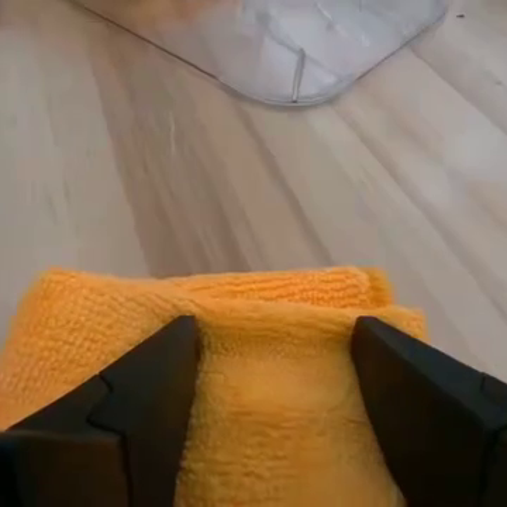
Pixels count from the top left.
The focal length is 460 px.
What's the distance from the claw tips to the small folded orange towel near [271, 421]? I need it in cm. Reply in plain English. The separation between the fingertips and the small folded orange towel near [271, 421] measures 2.1 cm.
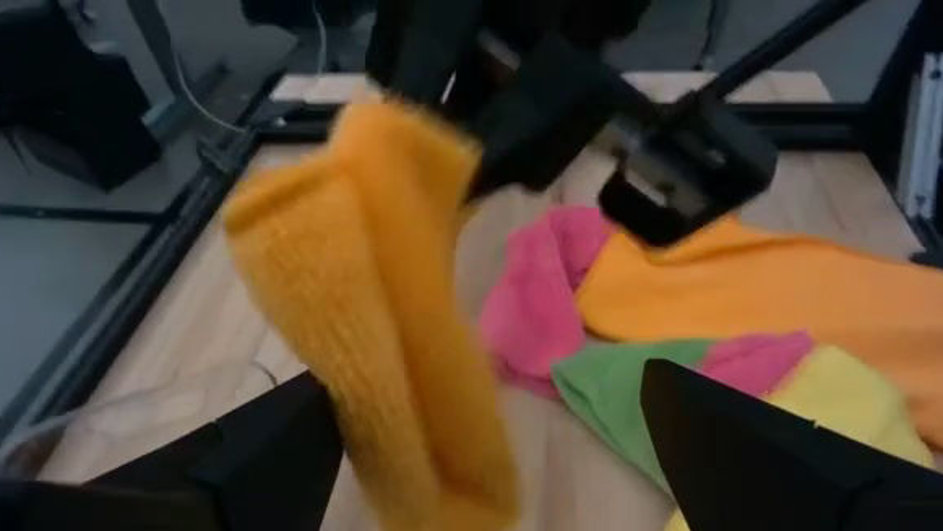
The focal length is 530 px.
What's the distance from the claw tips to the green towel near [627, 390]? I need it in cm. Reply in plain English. The separation between the fingertips and the green towel near [627, 390] measures 28.9 cm.
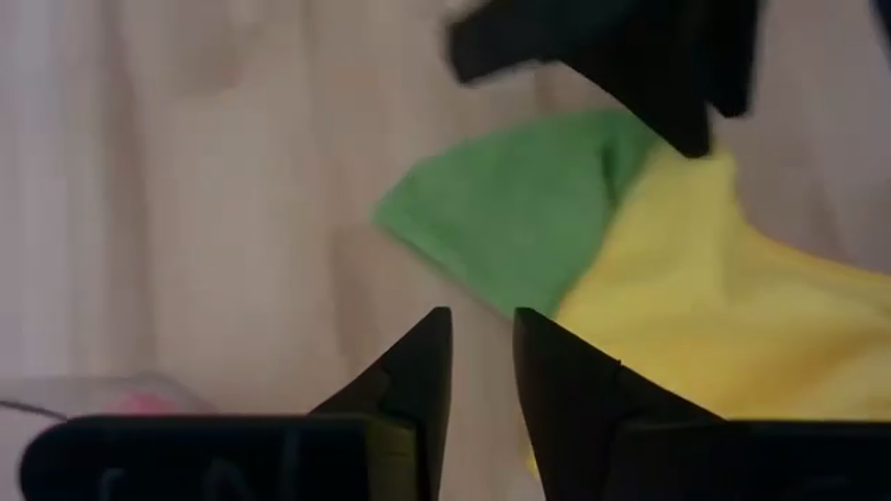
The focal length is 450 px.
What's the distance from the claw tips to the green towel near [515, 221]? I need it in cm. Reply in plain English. The separation between the fingertips and the green towel near [515, 221] measures 12.9 cm.
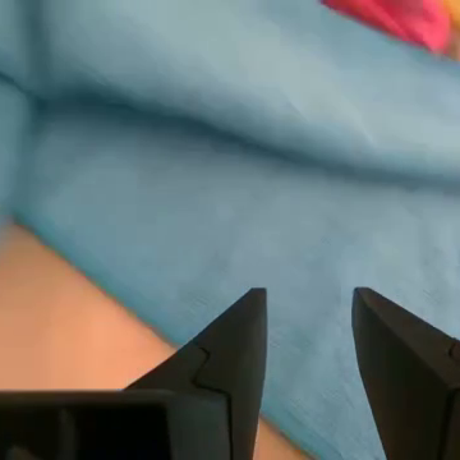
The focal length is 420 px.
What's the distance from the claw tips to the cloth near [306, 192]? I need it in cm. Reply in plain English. The separation between the fingertips and the cloth near [306, 192] measures 9.4 cm.
